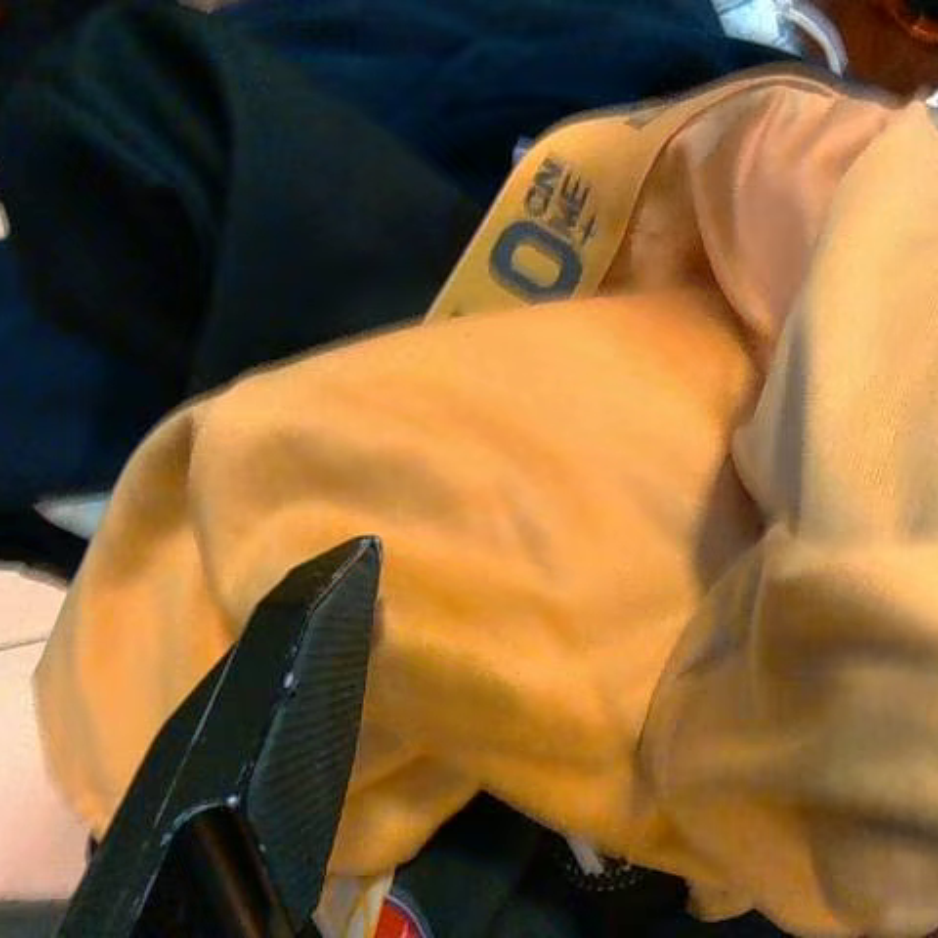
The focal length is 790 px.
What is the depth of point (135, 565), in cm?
13.8
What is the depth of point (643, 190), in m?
0.15
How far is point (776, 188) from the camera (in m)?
0.14
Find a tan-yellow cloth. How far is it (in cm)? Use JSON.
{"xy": [856, 694], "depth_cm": 7.6}
